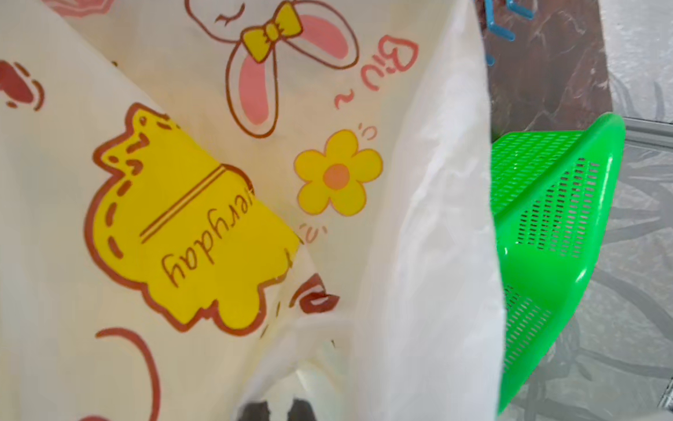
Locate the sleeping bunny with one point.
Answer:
(265, 30)

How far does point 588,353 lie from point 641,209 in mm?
246

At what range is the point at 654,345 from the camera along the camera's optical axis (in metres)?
0.675

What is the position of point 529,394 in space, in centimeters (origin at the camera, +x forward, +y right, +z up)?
(72.6, 31.8, -29.1)

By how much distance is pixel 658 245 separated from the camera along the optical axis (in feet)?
2.361

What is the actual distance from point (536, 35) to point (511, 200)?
235 millimetres

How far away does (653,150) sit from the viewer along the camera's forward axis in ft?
2.528

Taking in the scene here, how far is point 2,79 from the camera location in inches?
3.63

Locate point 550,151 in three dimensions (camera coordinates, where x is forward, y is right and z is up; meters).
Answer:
(0.400, 0.196, 0.052)

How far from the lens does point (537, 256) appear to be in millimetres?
566

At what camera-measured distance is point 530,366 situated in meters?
0.499

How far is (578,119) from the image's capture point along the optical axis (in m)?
0.635

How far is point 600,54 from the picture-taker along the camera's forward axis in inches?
23.88

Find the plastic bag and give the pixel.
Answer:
[97,36]
